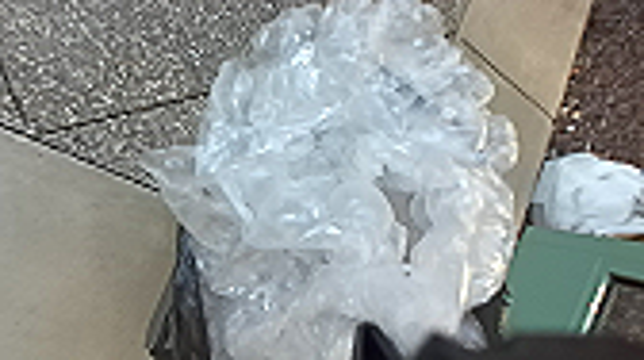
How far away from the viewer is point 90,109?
678 millimetres

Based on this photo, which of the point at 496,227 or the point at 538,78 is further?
the point at 538,78

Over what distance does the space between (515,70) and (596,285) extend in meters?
0.702

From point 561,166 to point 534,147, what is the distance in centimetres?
16.4

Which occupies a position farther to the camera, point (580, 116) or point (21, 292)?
point (580, 116)

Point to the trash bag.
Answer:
(335, 162)

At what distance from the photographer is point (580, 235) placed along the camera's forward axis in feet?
3.526

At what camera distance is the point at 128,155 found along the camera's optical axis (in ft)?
2.318

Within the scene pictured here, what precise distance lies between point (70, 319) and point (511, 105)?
1.319 metres

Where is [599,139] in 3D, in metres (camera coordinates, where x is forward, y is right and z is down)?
(1.415, 1.132, -0.165)

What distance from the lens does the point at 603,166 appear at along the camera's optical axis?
4.004 feet

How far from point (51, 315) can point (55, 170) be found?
0.278 meters

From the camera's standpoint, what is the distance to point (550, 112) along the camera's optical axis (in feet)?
4.053

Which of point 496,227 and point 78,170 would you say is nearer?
point 496,227

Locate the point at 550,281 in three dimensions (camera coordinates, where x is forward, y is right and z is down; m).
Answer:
(1.084, 0.712, 0.317)

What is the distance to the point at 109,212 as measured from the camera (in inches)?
27.43

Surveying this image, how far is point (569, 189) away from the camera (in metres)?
1.229

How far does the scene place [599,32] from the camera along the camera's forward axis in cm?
141.4
